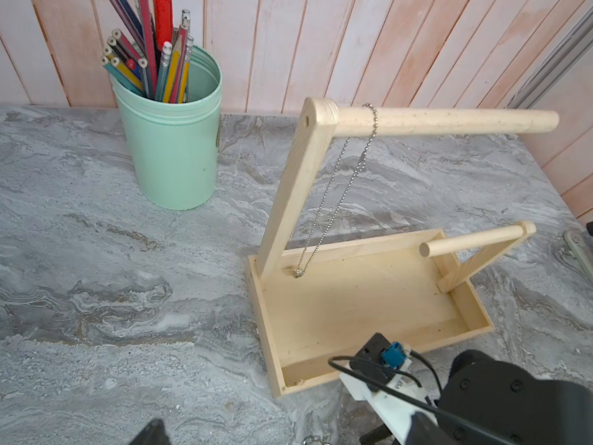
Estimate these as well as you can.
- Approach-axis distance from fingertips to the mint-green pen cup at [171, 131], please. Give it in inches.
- 10.7 in or so.
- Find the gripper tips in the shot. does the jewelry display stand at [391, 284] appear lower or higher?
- The jewelry display stand at [391, 284] is higher in the shot.
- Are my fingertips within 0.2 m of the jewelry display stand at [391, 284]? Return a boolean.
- false
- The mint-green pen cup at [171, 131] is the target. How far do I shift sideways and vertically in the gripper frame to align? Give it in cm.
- To center the mint-green pen cup at [171, 131] on the tool axis, the gripper moves 11.7 cm left and 4.3 cm up.
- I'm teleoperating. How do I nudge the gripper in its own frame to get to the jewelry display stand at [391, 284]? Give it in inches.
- The fingertips will meet the jewelry display stand at [391, 284] after a gripper-frame move of 5.8 in right, 6.1 in down and 12.3 in forward.
